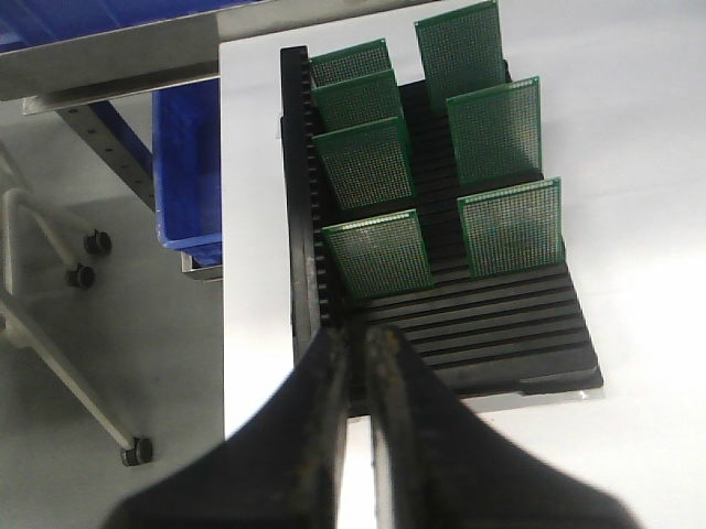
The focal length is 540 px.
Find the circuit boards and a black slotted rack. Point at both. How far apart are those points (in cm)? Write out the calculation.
Circuit boards: at (377, 254), depth ≈ 35.2 cm
Black slotted rack: at (485, 320), depth ≈ 35.9 cm
Gap in the image plane ≈ 8.4 cm
Depth gap = 35.9 − 35.2 = 0.7 cm
Straight-line distance = √(gap in the image plane² + depth gap²) = √(8.4² + 0.7²) = 8.4 cm
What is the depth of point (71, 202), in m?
1.43
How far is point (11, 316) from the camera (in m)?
0.90
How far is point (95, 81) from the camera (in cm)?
57.9
